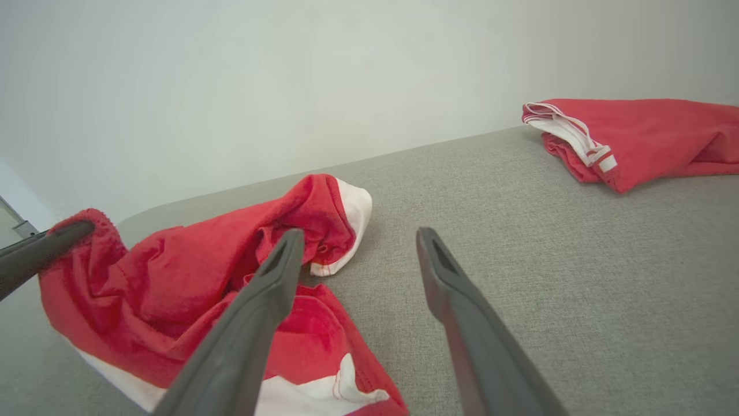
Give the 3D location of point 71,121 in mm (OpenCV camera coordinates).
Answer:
(-812, -293, 720)

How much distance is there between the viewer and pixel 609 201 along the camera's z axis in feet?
0.769

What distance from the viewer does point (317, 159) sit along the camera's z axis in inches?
26.75

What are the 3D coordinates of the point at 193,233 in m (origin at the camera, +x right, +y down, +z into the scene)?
(-0.148, 0.003, 0.232)

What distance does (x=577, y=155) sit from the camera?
0.922 feet

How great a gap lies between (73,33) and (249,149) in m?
0.468

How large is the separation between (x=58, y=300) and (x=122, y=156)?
0.760m

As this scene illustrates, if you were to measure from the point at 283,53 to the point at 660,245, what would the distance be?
0.646 m

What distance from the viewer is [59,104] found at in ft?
2.292

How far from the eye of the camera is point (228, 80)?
1.989 ft

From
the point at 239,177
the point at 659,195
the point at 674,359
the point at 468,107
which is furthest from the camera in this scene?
the point at 239,177

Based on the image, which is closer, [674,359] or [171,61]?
[674,359]

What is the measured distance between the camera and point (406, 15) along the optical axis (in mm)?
505

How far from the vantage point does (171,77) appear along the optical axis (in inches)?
24.44

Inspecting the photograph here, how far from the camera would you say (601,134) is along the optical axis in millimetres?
270

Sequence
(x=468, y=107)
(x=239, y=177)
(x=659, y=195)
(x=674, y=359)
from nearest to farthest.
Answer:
(x=674, y=359) < (x=659, y=195) < (x=468, y=107) < (x=239, y=177)

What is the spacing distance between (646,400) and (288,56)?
684mm

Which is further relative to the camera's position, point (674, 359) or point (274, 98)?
point (274, 98)

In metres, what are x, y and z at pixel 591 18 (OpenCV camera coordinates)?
(0.381, -0.366, 0.469)

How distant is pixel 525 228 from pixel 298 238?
0.202 m

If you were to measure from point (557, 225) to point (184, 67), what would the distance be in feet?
2.500

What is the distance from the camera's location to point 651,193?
231 mm
